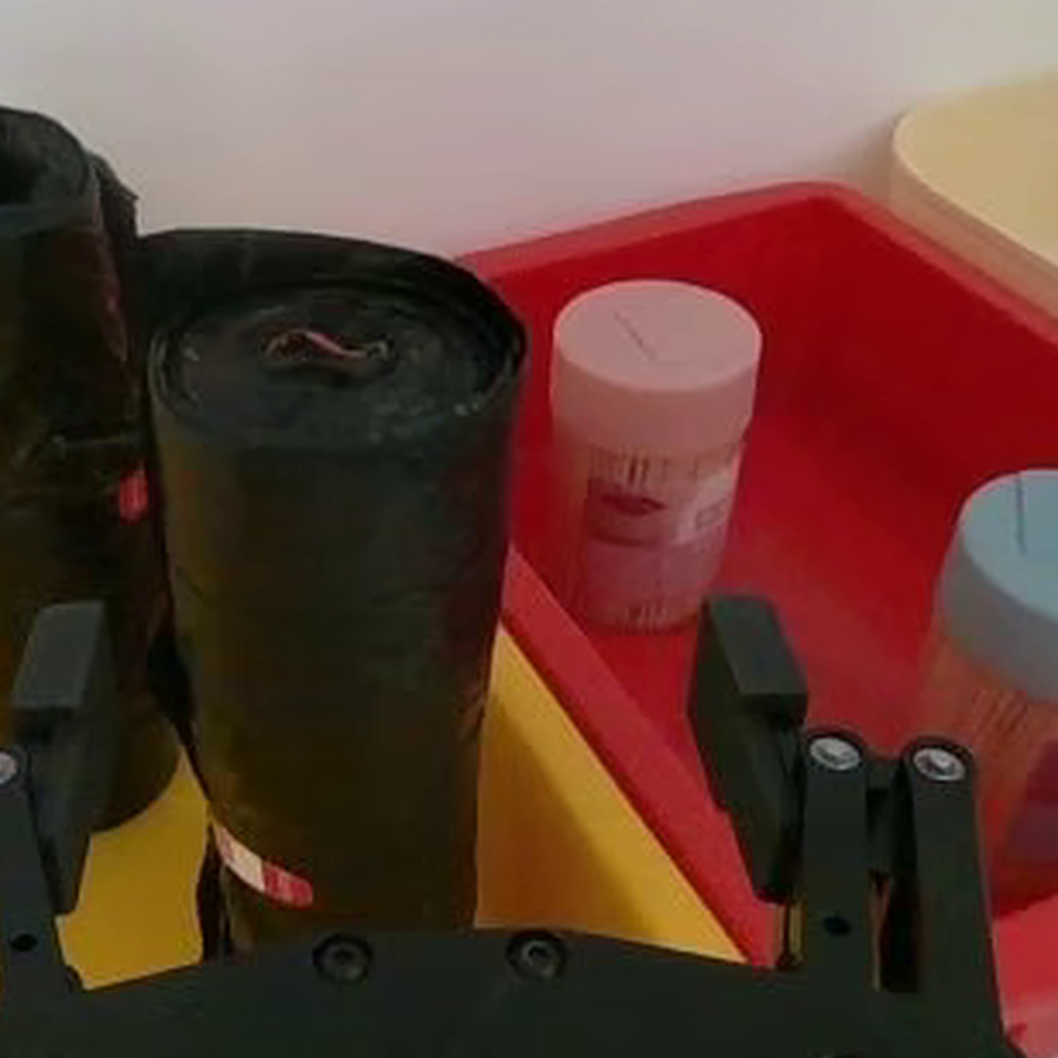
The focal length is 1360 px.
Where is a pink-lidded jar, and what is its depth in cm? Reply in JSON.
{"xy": [654, 355], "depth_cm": 33.8}
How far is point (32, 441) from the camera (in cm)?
25.8
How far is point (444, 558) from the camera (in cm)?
18.0
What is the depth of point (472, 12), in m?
0.375
